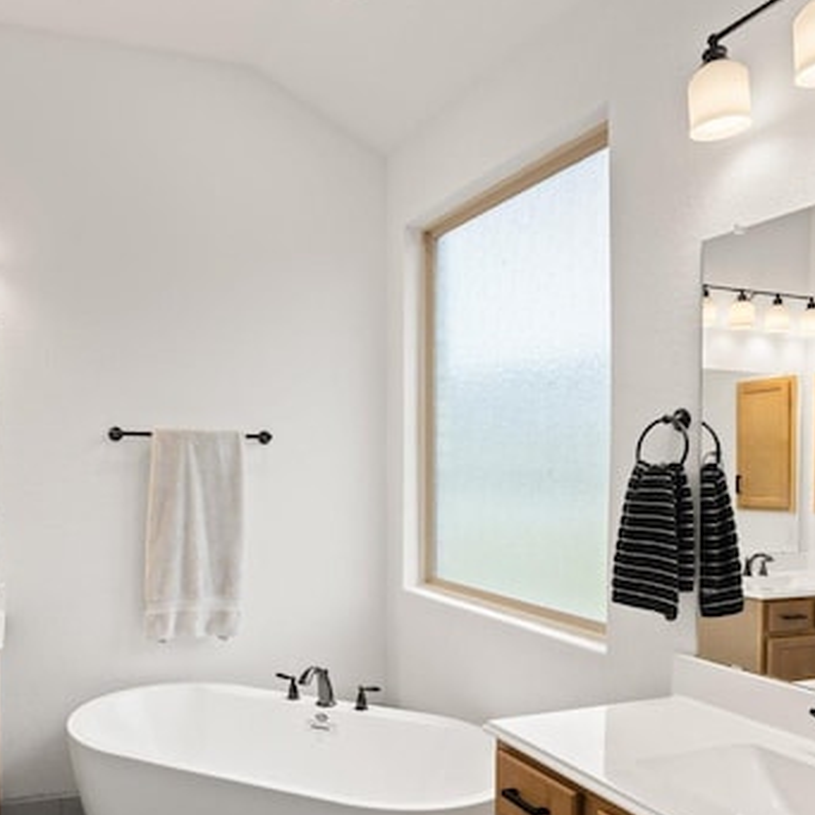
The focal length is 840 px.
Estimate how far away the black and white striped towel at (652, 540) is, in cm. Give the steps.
Opposite edges: (671, 461), (647, 612)
Actual size ≈ 36.6 cm
Size in pixels = √((671 - 647)² + (612 - 461)²) = 153 px
Distance from the camera = focal length × actual size / size in pixels = 840 × 36.6 / 153 = 200.9 cm
